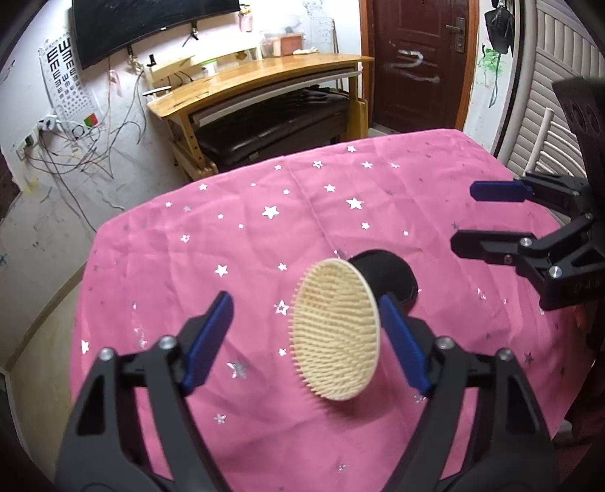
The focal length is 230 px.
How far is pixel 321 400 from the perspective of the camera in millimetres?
110

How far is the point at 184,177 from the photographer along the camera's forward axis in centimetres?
138.0

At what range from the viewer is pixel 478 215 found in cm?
18.8

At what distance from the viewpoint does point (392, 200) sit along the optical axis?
0.208 metres

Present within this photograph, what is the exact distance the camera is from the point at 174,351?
6.3 cm

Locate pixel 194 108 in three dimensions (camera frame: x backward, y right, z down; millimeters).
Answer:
(-669, -398, -466)

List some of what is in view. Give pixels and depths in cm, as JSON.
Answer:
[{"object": "bristled oval brush", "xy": [335, 333], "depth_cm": 11.2}]

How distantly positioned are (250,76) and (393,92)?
1308 mm

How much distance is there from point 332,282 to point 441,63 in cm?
177.8

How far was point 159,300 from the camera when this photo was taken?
0.523 ft

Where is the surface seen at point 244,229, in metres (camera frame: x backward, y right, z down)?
(-0.201, -0.054, -0.009)

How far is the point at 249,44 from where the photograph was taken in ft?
3.540

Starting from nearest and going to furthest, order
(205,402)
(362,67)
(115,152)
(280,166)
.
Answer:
(205,402), (280,166), (115,152), (362,67)

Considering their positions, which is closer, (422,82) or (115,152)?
(115,152)

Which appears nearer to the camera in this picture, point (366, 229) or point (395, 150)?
point (366, 229)

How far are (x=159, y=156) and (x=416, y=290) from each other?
152.4 centimetres

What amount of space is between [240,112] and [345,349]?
1.329 metres

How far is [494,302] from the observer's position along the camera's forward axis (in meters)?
0.130
